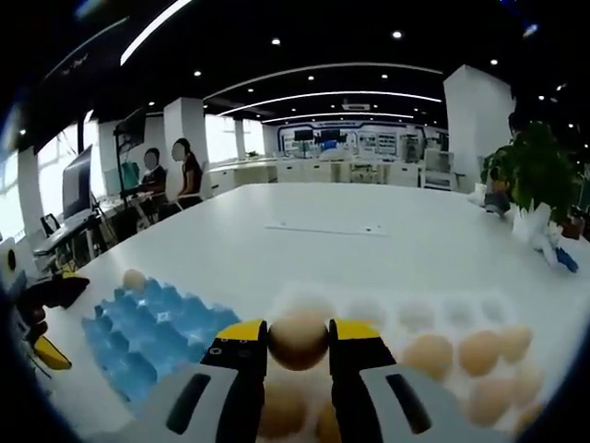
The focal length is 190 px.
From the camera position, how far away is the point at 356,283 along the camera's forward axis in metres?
0.26

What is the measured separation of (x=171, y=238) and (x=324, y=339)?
475 mm

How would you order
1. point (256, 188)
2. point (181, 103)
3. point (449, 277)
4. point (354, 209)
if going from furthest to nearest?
point (181, 103) > point (256, 188) > point (354, 209) > point (449, 277)

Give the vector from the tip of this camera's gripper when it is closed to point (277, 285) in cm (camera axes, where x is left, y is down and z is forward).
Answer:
(3.9, 2.3, 13.7)

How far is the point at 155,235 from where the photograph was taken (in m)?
0.45

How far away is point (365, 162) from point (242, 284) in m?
2.58

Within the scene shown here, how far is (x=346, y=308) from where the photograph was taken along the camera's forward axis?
215mm

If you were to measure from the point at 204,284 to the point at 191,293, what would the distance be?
2.5cm

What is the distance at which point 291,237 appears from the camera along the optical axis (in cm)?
40.4

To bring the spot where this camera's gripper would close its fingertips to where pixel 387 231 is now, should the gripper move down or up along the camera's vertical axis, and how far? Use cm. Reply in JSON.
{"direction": "up", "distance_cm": 5.1}

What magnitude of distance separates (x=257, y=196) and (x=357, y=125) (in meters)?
5.97

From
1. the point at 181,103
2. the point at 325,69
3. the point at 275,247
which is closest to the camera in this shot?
the point at 275,247

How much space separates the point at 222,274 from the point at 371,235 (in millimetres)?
301

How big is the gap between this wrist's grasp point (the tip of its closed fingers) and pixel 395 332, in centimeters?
11.8

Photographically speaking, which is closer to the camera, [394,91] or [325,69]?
[325,69]

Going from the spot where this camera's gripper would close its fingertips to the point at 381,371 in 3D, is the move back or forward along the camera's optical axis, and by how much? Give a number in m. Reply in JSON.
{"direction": "back", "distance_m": 0.076}

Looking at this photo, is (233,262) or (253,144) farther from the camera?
(253,144)

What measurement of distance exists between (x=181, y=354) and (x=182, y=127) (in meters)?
4.20

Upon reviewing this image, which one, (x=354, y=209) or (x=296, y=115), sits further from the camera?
(x=296, y=115)

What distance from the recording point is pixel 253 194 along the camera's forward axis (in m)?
0.82

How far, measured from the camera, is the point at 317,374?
13.8 cm

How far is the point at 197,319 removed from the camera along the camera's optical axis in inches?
6.83

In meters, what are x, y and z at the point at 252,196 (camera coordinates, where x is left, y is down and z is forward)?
(0.191, -0.138, 0.788)

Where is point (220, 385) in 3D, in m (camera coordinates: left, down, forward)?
(0.025, 0.051, 0.045)

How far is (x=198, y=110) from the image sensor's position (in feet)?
10.89

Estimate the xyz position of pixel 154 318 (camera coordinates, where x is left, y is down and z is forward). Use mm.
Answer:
(163, 101, 159)

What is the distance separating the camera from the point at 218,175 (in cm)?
305.4
